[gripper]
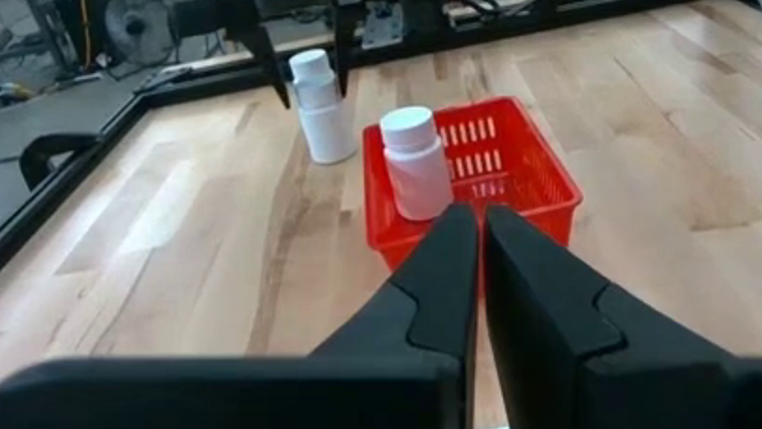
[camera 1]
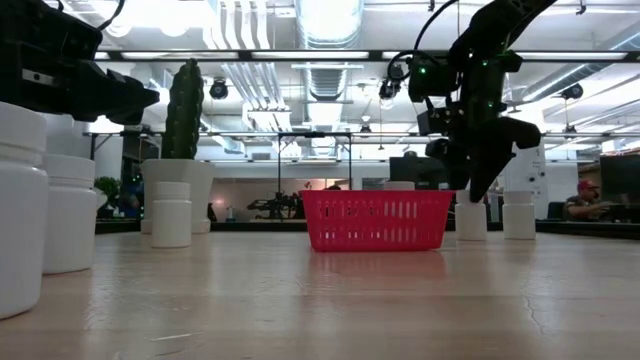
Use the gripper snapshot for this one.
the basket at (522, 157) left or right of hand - Right
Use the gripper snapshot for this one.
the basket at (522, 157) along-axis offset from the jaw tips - 28 centimetres
